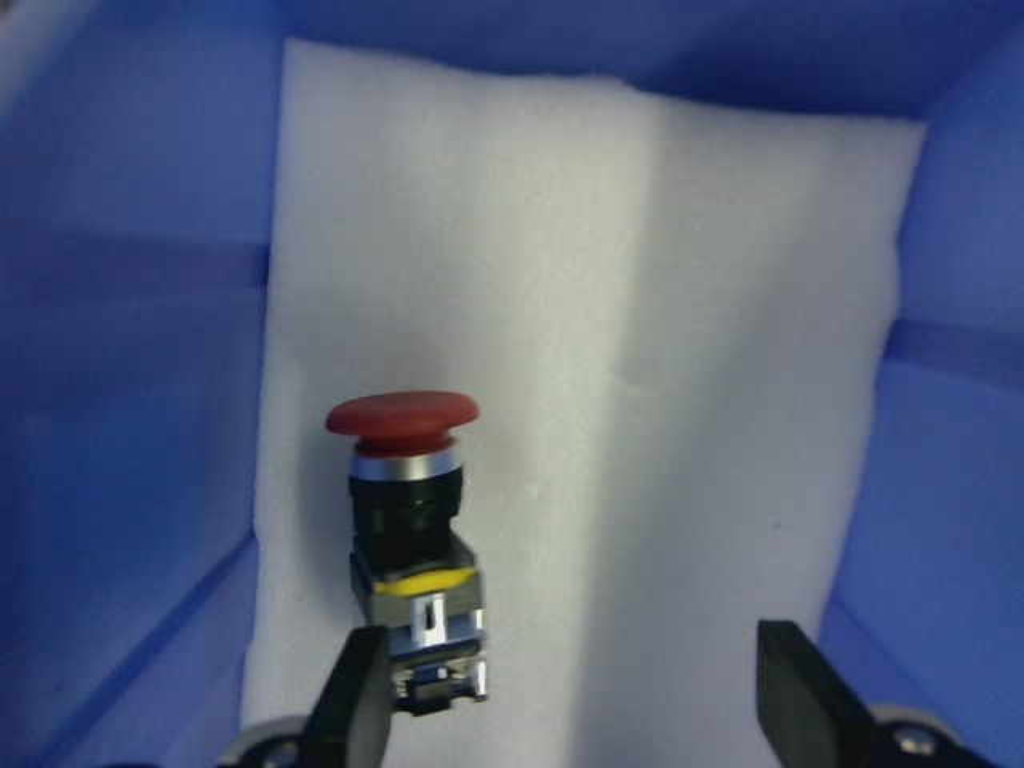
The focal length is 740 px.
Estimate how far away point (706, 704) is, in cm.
22.7
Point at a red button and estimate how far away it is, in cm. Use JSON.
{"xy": [396, 424], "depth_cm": 18.2}
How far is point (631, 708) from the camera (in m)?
0.227
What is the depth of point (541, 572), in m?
0.221
